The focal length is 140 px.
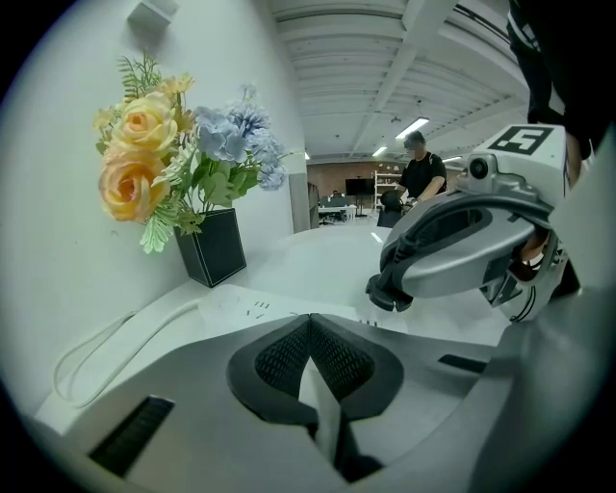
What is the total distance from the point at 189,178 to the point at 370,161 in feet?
17.077

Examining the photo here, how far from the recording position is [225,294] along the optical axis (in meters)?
0.160

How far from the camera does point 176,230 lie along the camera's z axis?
8.25 inches

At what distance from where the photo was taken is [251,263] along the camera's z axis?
12.10 inches

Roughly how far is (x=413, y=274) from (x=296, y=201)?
1136 millimetres

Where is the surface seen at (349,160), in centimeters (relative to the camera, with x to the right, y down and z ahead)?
(130.1, -267.9, 409.8)

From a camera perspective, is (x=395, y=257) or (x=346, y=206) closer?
(x=395, y=257)

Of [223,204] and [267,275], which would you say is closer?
[223,204]

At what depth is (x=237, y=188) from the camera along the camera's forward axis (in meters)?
0.166

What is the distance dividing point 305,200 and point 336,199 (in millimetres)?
3544

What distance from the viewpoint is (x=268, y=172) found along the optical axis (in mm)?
168

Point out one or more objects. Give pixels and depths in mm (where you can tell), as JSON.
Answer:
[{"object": "person", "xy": [422, 173]}, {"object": "white table", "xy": [327, 253], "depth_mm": 340}, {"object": "black square vase", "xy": [214, 247], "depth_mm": 220}]

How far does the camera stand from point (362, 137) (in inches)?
132.13

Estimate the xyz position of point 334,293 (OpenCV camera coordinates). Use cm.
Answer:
(3.8, 7.1, 20.5)

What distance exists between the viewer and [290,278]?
24.7 cm

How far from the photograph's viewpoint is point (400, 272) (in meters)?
0.077

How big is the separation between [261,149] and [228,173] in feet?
0.156

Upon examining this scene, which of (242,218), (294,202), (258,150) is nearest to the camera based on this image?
(258,150)
